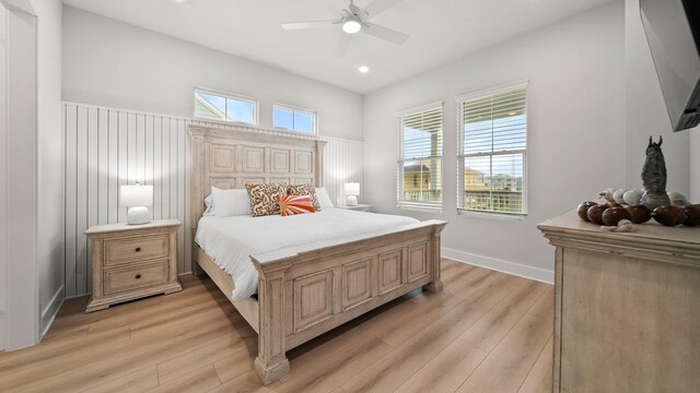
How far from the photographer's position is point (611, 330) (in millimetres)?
906

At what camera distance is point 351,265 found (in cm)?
202

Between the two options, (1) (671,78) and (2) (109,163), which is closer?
(1) (671,78)

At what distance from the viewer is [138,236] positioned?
255 cm

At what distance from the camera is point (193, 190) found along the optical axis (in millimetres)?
3264

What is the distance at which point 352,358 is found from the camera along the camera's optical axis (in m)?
1.73

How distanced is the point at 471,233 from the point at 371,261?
217 cm

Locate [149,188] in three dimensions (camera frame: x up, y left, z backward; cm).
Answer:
(8, 208, -270)

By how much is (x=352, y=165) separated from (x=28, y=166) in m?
4.05

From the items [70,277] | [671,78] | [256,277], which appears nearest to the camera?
[671,78]

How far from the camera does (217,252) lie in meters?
2.34

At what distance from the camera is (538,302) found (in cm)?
249

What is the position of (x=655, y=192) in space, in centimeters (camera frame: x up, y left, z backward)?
(2, -135, -115)

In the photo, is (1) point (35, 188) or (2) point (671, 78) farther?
(1) point (35, 188)

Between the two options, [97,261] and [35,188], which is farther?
[97,261]

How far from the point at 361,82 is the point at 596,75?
3.16 m

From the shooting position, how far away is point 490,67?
3443mm

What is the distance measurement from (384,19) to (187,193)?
3.12m

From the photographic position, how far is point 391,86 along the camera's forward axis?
4770mm

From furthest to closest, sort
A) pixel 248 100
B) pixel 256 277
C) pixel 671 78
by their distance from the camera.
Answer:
pixel 248 100 → pixel 256 277 → pixel 671 78

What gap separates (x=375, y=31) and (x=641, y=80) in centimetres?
228

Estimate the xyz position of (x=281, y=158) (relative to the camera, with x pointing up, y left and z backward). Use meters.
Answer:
(0.59, 1.06, -4.05)

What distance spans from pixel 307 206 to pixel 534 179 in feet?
9.08
